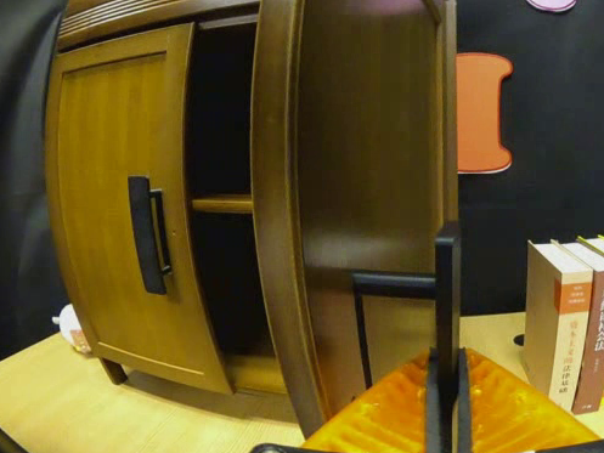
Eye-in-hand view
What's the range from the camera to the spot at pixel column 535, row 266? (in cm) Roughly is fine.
54 cm

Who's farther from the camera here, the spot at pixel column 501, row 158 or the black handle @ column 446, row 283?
the spot at pixel column 501, row 158

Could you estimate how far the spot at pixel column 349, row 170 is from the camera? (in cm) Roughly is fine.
17 cm

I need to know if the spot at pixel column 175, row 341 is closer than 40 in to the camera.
yes

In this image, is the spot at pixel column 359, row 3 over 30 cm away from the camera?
no

